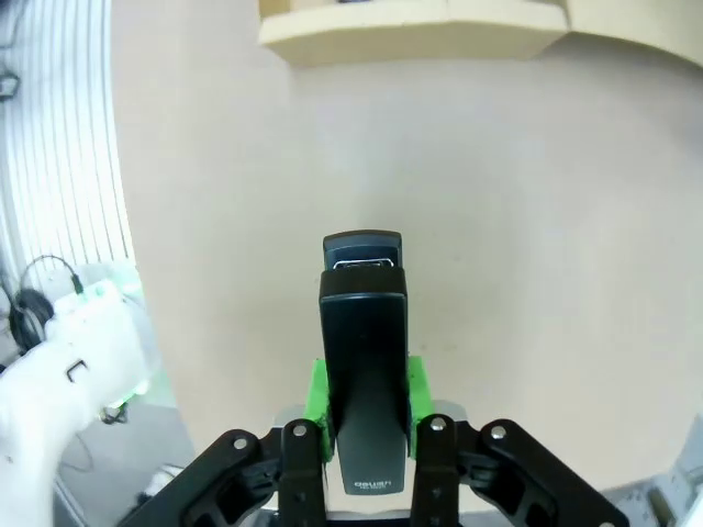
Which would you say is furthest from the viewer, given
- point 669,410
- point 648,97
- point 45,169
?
point 45,169

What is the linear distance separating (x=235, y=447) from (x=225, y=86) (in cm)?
28.4

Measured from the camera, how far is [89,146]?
459 millimetres

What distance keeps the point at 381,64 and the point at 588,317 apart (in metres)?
0.27

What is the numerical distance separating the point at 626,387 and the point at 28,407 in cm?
60.9

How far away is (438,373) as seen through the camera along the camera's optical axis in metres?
0.33

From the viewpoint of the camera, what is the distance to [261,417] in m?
0.38

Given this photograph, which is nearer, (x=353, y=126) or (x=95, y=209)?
(x=353, y=126)

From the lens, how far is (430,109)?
0.897 feet

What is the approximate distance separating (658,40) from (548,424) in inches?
13.40

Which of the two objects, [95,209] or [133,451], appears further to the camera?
[133,451]

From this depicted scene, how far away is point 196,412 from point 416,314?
259 mm

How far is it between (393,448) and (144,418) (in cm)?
184.9

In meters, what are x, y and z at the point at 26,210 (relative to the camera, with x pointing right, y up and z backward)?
(-0.550, 0.106, -0.508)

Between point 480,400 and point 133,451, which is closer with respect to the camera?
point 480,400

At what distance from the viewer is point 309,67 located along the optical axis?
27.3cm

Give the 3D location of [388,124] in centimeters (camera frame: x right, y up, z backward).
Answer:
(2.8, 11.0, -28.1)

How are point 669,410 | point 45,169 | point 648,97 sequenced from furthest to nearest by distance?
point 45,169
point 669,410
point 648,97

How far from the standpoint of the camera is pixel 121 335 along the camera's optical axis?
0.47m

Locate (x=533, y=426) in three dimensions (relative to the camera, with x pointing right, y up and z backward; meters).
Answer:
(0.177, -0.149, -0.338)

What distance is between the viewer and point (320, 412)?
0.12 metres

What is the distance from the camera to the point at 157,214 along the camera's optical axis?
0.33 meters

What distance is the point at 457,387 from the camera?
33.5 centimetres
